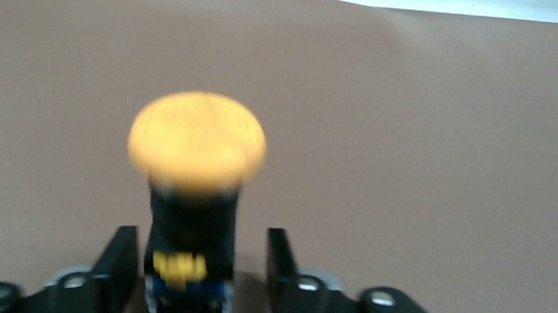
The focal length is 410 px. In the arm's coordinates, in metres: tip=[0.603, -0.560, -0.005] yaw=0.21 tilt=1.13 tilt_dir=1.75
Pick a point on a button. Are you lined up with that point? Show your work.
Button: at (198, 140)
Spot straight below the gripper: (201, 271)
Error right in the picture ≈ -0.001 m
Error up in the picture ≈ -0.015 m (measured parallel to the ground, though from here the point appears above the landing spot)
Picture right, in the arm's axes = (cos(yaw), sin(yaw)) = (cos(0.21), sin(0.21)) = (0.978, 0.208)
Picture up, in the arm's axes = (-sin(yaw), cos(yaw)) = (-0.208, 0.978)
Move = error right * picture right + error up * picture up = -0.001 * (0.978, 0.208) + (-0.015) * (-0.208, 0.978) = (0.002, -0.015) m
Goal = tip + move = (0.603, -0.560) + (0.002, -0.015) = (0.605, -0.575) m
Distance to move = sqrt(0.002^2 + (-0.015)^2) = 0.015 m
Lined up (within 0.02 m)? 0.015 < 0.02, so yes
